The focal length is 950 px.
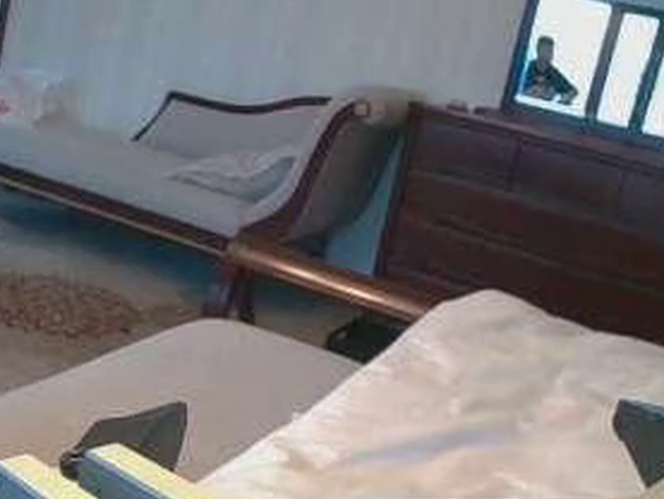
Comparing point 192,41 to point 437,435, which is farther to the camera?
point 192,41

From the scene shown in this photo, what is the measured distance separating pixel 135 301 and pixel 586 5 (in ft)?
8.446

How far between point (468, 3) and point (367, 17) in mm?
532

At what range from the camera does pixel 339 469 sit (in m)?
1.042

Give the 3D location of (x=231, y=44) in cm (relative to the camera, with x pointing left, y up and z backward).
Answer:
(55.0, 112.5, -514.1)

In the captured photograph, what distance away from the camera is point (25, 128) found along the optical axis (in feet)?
15.451

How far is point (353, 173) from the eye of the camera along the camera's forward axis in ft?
14.827

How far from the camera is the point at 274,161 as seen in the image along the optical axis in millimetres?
4453

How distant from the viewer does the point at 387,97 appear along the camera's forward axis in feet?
14.103

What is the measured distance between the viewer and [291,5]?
5.018m

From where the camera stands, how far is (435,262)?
14.442 feet

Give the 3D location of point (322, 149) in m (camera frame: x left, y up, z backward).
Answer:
(0.043, 0.447, -4.205)

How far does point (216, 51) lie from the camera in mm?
5169

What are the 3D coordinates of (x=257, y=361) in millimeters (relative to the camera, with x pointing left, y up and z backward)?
(165, -246, -2133)

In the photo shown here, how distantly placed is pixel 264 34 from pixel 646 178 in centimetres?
219.0

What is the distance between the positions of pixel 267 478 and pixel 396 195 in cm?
350.2

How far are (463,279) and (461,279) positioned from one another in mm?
13

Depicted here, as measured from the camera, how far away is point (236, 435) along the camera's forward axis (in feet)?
5.578

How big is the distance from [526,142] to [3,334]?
2.301m
